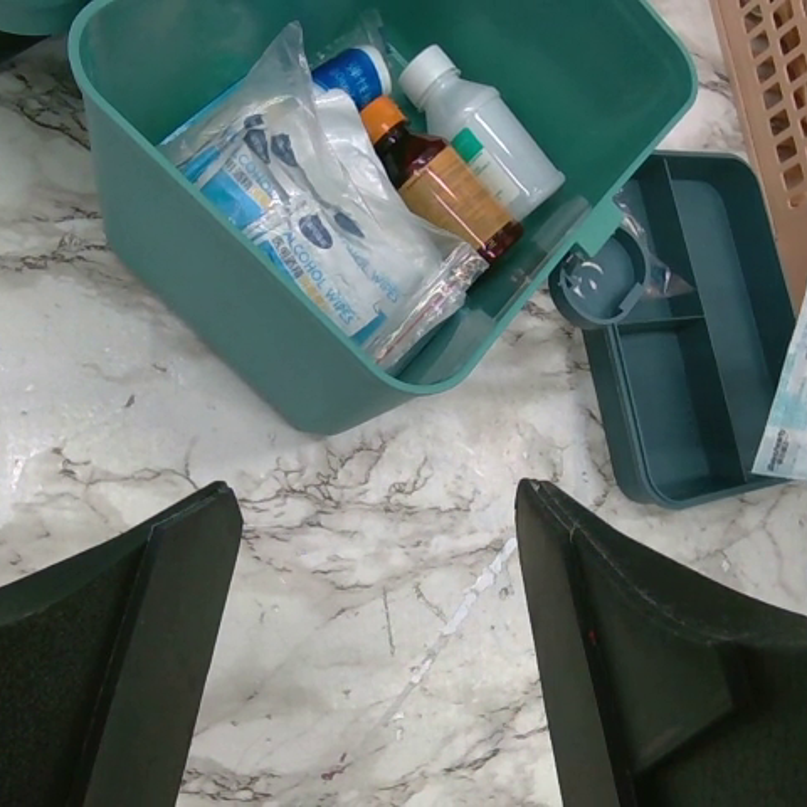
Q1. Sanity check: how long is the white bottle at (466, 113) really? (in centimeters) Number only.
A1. 9.8

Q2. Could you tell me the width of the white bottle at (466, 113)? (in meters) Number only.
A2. 0.035

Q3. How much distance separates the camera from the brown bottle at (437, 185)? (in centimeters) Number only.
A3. 32.0

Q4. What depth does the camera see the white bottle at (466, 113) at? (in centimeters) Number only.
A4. 33.6

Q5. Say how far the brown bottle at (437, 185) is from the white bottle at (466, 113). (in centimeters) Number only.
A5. 4.8

